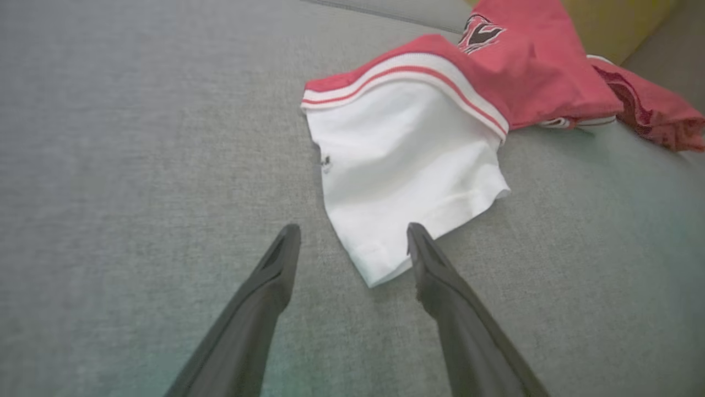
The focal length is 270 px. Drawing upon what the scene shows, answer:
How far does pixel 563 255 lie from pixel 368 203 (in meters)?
0.129

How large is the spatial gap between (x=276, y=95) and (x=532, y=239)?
0.595 ft

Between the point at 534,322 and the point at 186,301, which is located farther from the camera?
the point at 534,322

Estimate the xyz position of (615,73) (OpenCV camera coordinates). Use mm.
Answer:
(322, -170, 311)

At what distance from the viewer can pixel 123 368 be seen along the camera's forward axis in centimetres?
8.5

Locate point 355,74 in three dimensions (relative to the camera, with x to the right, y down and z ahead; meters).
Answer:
(0.002, -0.084, 0.164)

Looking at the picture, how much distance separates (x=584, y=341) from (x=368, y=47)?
10.46 inches

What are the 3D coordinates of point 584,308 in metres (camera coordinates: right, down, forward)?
(0.132, 0.056, 0.148)

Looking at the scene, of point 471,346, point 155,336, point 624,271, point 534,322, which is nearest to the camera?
point 471,346

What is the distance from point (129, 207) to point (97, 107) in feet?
0.219

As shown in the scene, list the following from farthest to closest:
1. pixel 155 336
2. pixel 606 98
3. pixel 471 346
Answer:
pixel 606 98 → pixel 155 336 → pixel 471 346

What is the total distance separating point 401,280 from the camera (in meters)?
0.125

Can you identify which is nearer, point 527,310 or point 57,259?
point 57,259

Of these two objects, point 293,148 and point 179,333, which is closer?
point 179,333

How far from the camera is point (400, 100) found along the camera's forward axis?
0.142 metres

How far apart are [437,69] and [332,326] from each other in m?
0.139

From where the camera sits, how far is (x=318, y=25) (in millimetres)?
252

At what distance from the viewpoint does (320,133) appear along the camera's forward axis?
0.492 ft

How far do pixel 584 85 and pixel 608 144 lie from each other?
0.092 meters

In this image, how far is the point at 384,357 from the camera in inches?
4.26

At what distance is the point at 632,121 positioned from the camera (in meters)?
0.322

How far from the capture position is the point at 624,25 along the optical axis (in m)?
0.563

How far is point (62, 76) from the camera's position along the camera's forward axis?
137 millimetres
